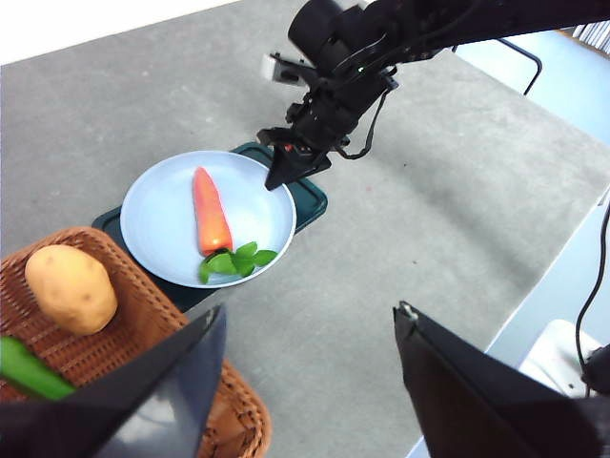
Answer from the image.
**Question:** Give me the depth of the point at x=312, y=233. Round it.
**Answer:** 23 inches

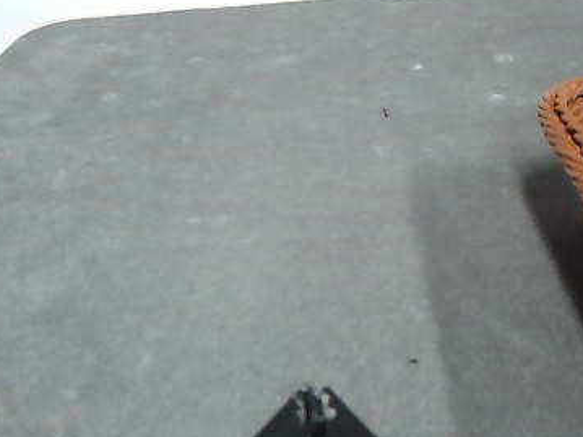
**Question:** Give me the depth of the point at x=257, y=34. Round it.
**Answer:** 27 inches

